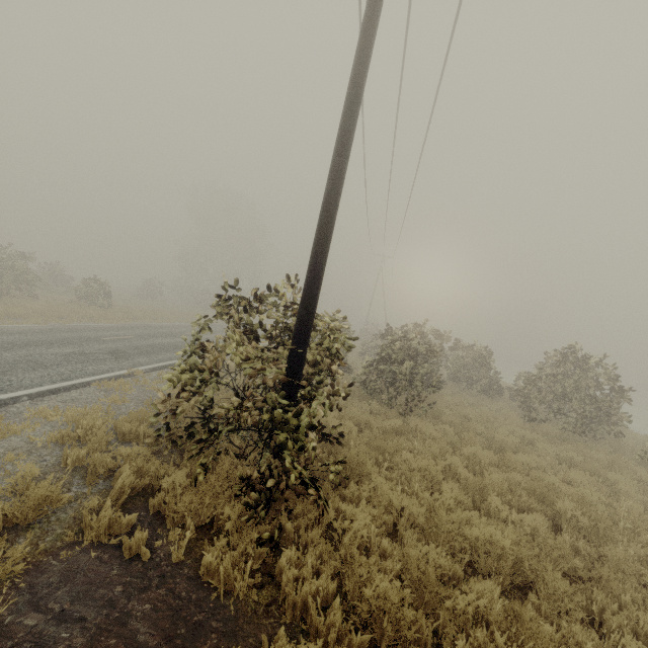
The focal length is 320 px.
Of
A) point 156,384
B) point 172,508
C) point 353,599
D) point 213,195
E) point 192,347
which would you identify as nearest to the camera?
point 353,599

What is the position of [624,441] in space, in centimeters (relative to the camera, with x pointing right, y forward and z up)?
(1175, 1268, -462)

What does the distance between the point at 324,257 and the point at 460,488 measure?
5.61 meters

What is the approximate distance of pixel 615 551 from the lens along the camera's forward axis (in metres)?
5.03

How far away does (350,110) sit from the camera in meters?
4.62

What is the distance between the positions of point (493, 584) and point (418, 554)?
0.99 m

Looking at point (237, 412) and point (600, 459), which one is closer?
point (237, 412)

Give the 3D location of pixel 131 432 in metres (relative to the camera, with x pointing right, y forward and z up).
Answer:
(-3.76, 6.32, -2.12)

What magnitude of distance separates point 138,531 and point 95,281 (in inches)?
978

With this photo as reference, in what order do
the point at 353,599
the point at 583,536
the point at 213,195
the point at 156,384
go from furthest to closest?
the point at 213,195
the point at 156,384
the point at 583,536
the point at 353,599

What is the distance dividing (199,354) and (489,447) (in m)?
8.87

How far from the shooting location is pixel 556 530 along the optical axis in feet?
21.1

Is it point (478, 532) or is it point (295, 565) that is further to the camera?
point (478, 532)

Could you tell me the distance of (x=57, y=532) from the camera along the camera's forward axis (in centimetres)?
406

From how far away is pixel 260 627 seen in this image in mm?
3426

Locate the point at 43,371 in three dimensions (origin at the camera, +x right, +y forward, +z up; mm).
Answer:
(-7446, 8586, -1248)

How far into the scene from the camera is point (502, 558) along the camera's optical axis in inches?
186

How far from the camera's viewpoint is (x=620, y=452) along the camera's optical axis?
38.7ft

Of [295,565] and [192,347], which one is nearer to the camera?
[295,565]

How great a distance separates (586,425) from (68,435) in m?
17.4

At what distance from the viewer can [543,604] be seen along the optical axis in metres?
4.16

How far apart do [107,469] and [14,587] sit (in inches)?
77.2

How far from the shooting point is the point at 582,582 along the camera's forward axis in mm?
5047
